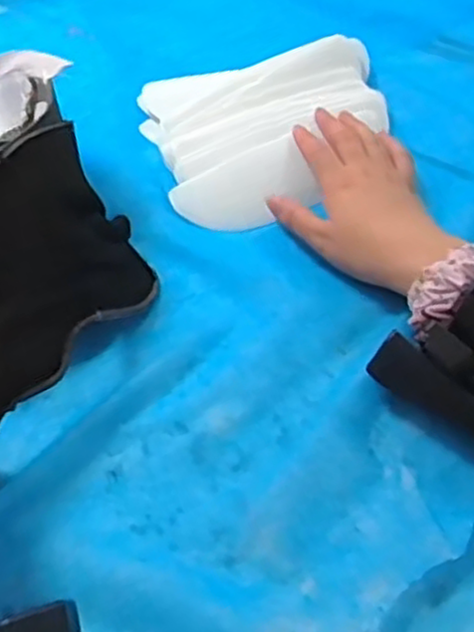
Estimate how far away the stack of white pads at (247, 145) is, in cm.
56.1
